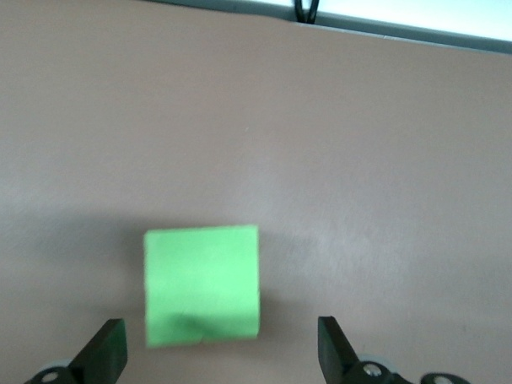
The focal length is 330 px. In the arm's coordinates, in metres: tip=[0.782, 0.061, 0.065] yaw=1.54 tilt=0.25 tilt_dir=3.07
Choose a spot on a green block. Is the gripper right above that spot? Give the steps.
Green block: at (202, 284)
Where the gripper would land: (223, 319)
Offset right in the picture: about -0.012 m
Offset up in the picture: about 0.018 m
Picture right, in the arm's axes = (cos(yaw), sin(yaw)) = (cos(1.54), sin(1.54)) = (0.031, 1.000)
Picture up, in the arm's axes = (-sin(yaw), cos(yaw)) = (-1.000, 0.031)
Move = offset right * picture right + offset up * picture up = -0.012 * (0.031, 1.000) + 0.018 * (-1.000, 0.031) = (-0.018, -0.011) m
Goal = tip + move = (0.782, 0.061) + (-0.018, -0.011) = (0.764, 0.050) m
Distance to move = sqrt((-0.018)^2 + (-0.011)^2) = 0.021 m
Lined up (within 0.02 m)? 0.021 >= 0.02, so no
